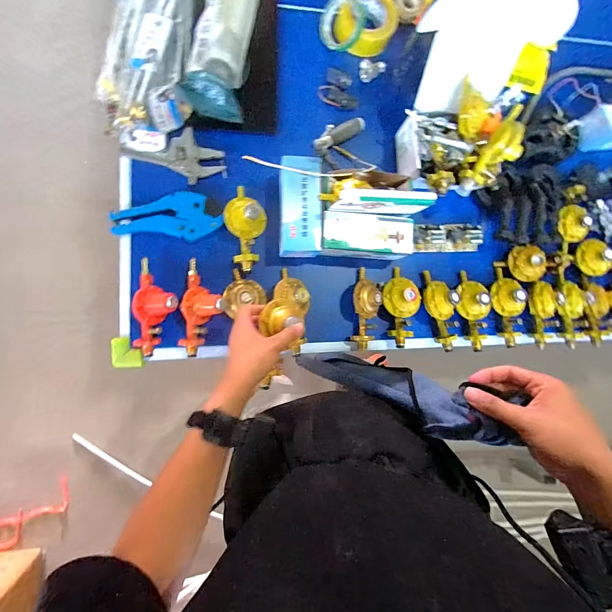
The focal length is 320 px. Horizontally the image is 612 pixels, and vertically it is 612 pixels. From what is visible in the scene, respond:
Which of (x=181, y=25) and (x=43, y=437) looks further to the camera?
(x=43, y=437)

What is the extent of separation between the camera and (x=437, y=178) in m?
0.639

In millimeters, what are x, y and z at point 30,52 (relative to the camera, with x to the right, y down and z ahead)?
(-969, -894, 1069)

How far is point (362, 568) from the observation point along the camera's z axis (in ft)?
1.123

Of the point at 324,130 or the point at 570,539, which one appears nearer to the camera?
the point at 570,539

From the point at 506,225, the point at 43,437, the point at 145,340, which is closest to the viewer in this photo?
the point at 145,340

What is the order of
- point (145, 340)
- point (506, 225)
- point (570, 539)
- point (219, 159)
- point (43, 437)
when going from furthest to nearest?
point (43, 437) → point (506, 225) → point (219, 159) → point (145, 340) → point (570, 539)

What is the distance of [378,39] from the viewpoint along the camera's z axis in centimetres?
69.9

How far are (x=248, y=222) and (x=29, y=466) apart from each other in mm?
1424

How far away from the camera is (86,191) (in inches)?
54.59

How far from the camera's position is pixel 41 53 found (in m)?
1.084

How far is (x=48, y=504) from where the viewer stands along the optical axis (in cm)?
130.1

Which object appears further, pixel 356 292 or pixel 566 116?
pixel 566 116

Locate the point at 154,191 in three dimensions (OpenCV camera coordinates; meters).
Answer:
(-0.302, -0.230, 0.625)

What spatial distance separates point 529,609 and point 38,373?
171.4cm

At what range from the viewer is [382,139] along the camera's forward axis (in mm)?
713

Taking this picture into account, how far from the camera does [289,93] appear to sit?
2.251ft

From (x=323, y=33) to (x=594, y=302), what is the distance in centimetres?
86.1

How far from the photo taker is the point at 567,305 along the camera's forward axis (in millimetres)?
743

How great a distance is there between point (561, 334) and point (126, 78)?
1067 millimetres

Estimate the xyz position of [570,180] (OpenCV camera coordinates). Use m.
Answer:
(0.613, -0.294, 0.759)

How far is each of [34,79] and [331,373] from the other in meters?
1.474

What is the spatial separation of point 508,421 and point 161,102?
0.744m
